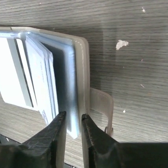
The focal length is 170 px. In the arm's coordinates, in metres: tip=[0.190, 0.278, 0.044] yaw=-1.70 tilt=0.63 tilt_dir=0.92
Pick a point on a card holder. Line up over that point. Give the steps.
Card holder: pixel (30, 71)
Spot straight below the gripper: (74, 115)
Error right in the image: about -0.062 m
Error up in the image: about 0.022 m
Image right, in the arm's axes = (cos(yaw), sin(yaw)) = (cos(-1.70), sin(-1.70)) = (-0.129, -0.992)
Image up, in the arm's axes = (-sin(yaw), cos(yaw)) = (0.992, -0.129)
Move = error right * image right + error up * image up = -0.062 * (-0.129, -0.992) + 0.022 * (0.992, -0.129) = (0.030, 0.059) m
Goal = tip + move = (0.190, 0.278) + (0.030, 0.059) = (0.220, 0.337) m
Distance to move = sqrt(0.030^2 + 0.059^2) = 0.066 m
Lined up before the move (within 0.02 m)? 0.066 >= 0.02, so no
